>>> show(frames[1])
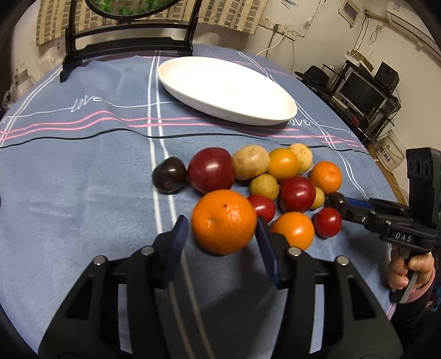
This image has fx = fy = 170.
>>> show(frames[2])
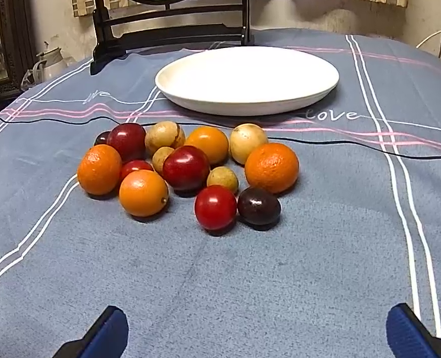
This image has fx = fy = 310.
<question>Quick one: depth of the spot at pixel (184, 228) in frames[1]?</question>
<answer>About 105 millimeters.</answer>
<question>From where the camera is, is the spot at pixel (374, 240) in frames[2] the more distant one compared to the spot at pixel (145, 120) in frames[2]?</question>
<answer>No.</answer>
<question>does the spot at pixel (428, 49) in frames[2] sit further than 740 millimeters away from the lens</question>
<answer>Yes.</answer>
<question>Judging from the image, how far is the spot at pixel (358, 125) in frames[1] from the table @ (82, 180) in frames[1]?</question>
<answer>About 1207 millimeters.</answer>
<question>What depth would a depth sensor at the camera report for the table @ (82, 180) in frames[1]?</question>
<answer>About 120 millimeters.</answer>
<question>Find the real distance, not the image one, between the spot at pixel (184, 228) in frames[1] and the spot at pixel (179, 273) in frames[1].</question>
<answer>About 34 millimeters.</answer>
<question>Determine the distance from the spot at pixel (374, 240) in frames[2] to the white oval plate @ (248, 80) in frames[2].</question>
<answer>About 329 millimeters.</answer>
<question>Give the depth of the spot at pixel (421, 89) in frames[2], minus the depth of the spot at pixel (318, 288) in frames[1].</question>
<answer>290 millimeters.</answer>
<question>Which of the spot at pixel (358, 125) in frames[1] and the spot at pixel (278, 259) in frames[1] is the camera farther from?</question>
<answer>The spot at pixel (358, 125) in frames[1].</answer>
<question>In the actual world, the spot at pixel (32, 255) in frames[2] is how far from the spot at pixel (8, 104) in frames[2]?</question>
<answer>About 1749 millimeters.</answer>
